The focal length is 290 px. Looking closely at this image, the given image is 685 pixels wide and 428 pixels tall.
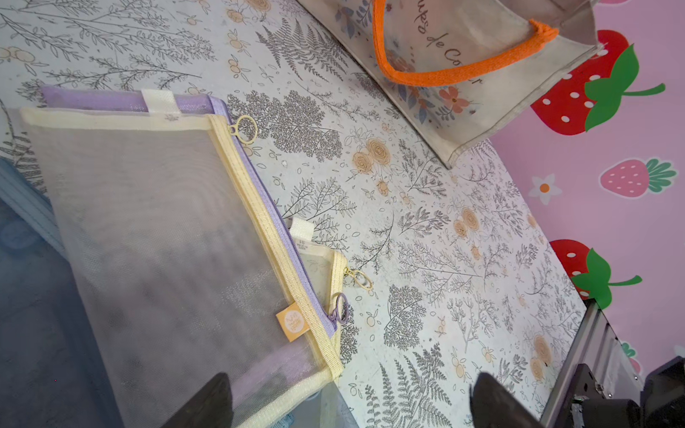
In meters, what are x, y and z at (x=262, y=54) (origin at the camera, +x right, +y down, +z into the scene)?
(-0.091, -0.170, 0.337)

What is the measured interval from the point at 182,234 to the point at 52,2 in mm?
201

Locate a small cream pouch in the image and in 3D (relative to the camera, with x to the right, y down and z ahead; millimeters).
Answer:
[319,265], at (-20, 43, 255)

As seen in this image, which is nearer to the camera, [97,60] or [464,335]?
[97,60]

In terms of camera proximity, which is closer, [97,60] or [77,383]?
[77,383]

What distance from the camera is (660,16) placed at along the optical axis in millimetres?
424

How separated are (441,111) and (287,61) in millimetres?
217

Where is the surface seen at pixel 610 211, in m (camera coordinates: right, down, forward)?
(0.500, -0.004, 0.506)

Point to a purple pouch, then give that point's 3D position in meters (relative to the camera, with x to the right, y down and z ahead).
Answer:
(103, 97), at (-0.176, -0.080, 0.223)

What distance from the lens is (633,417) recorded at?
0.991 feet

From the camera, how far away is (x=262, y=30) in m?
0.354

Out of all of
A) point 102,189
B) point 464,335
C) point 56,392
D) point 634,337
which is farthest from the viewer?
point 634,337

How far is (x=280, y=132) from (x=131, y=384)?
0.223 m

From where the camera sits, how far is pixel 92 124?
211 millimetres

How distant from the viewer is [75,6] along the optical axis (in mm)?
246

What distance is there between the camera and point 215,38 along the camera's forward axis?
1.014 ft

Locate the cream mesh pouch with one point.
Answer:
[157, 221]

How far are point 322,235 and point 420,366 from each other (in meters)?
0.150

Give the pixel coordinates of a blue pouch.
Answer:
(10, 309)

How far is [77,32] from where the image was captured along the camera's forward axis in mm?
236

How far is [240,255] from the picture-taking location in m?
0.224
